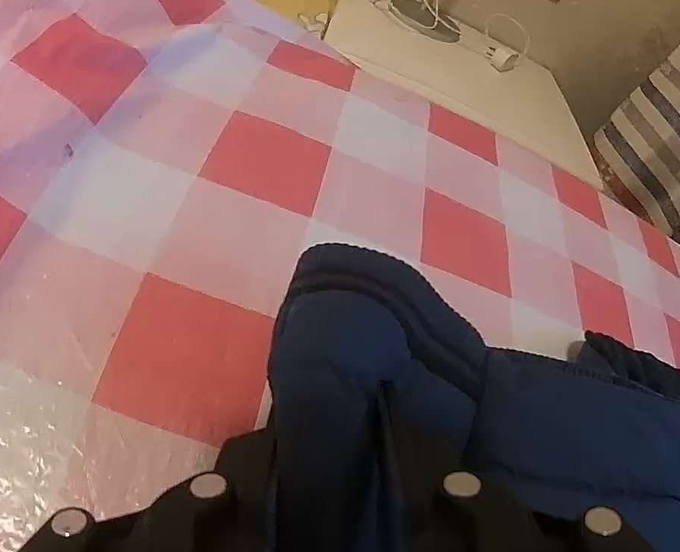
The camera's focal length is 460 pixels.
Camera distance of the jacket at (602, 451) (m)? Tell me briefly.
=> About 0.146 meters.
